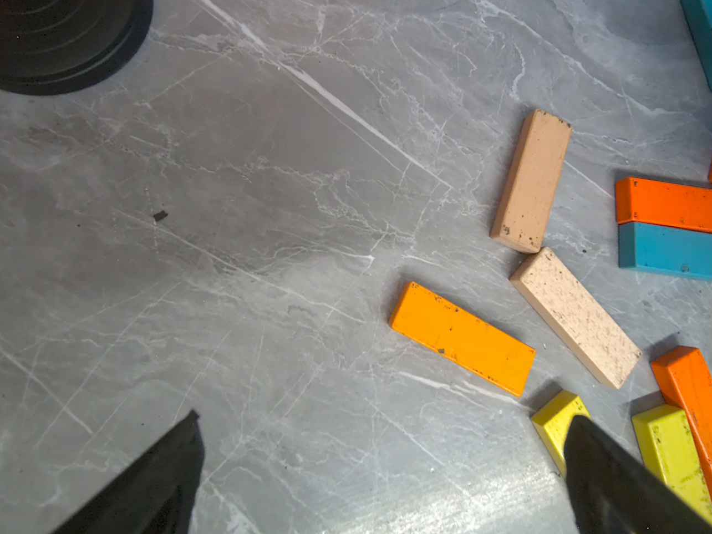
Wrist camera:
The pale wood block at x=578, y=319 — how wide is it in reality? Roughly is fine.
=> 32 mm
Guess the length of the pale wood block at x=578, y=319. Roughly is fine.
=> 92 mm
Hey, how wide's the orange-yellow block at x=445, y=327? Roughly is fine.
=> 27 mm
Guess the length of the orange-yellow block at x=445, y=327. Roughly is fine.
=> 87 mm
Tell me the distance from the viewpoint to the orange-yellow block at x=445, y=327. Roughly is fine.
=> 215 mm
